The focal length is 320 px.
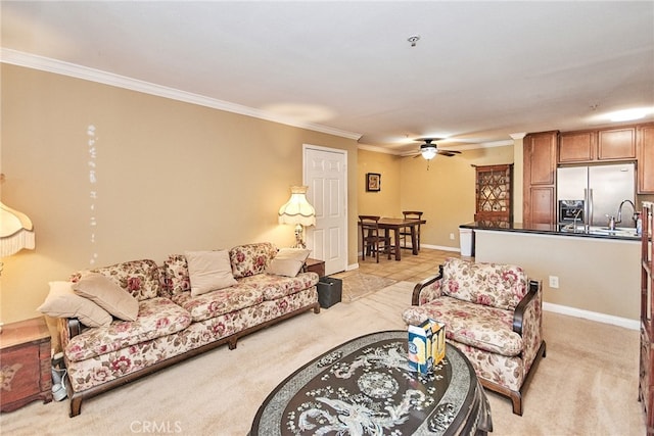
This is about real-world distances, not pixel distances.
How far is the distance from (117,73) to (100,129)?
0.53 meters

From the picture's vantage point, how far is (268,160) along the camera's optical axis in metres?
4.39

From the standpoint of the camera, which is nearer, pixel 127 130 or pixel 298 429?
pixel 298 429

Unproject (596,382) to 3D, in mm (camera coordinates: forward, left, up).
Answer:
(2348, -1989, -1215)

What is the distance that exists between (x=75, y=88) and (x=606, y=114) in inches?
248

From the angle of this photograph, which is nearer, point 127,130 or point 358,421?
point 358,421

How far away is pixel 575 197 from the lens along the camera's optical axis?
5.18 metres

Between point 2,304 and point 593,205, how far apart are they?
727cm

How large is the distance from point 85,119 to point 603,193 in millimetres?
6836

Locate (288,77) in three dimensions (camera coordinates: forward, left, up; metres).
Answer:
(2.98, 0.36, 1.32)

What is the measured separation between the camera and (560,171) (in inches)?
210

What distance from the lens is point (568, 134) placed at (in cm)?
542

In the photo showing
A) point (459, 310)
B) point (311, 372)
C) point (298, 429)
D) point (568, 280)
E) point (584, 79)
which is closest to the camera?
point (298, 429)

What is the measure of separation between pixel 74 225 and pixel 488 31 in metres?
3.67

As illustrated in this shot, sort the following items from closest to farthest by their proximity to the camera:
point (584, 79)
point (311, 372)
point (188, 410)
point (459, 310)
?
point (311, 372)
point (188, 410)
point (459, 310)
point (584, 79)

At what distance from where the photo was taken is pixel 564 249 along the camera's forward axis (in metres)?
3.70

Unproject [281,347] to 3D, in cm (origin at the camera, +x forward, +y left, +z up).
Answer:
(297, 43, -121)

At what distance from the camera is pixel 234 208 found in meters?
4.02

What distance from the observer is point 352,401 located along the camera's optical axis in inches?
56.1

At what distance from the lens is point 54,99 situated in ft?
8.87

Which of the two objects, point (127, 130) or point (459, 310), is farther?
point (127, 130)

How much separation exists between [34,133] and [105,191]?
2.19 feet

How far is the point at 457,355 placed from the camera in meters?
1.82
